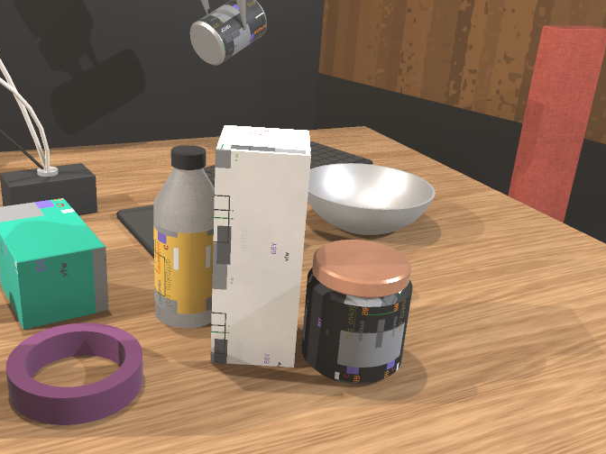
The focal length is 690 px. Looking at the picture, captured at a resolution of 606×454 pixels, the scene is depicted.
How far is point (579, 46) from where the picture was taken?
208.9 cm

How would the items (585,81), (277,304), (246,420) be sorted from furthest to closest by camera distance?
(585,81), (277,304), (246,420)

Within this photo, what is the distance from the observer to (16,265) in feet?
1.897

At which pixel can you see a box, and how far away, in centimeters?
(47, 262), 59.1 centimeters

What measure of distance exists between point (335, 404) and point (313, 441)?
49 mm

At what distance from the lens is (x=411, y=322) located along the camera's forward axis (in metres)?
0.667

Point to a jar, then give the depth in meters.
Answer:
(356, 311), 0.534 meters

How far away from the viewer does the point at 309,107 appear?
60.06 inches

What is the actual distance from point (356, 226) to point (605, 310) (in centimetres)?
28.1

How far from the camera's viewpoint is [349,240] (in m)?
0.596

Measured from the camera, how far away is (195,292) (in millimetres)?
613

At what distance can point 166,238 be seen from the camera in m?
0.594

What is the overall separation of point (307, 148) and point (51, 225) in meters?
0.281

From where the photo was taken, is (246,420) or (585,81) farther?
(585,81)

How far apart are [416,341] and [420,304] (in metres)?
0.074

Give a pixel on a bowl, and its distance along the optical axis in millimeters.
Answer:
(368, 194), 936 millimeters

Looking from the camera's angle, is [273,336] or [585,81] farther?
[585,81]

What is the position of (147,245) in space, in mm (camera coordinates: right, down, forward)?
(-174, 21, 763)

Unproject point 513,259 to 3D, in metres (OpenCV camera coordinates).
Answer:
(0.248, 0.039, 0.818)

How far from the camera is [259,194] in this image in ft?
1.703
